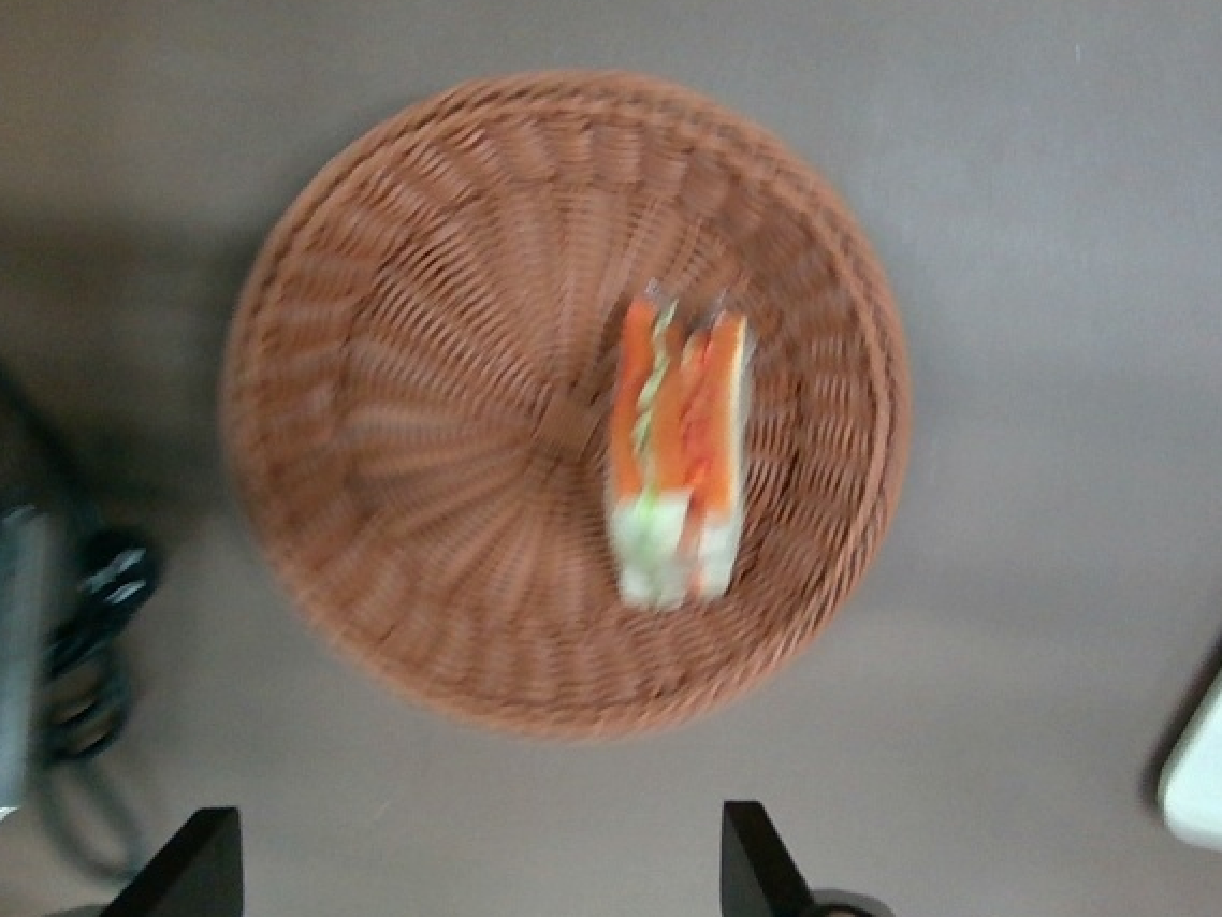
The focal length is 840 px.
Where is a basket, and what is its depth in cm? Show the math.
Location: (402, 419)
Opposite edges: (305, 191), (831, 613)
Size in the image = √((831 − 305)² + (613 − 191)²) = 674 px
True size ≈ 28.7 cm
Depth = focal length × true size / size in the image = 840 × 28.7 / 674 = 35.8 cm
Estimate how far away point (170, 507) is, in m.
0.421
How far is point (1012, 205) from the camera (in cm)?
37.9
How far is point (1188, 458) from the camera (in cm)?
42.0
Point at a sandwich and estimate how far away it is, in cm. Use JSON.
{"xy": [679, 449], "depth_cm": 32.3}
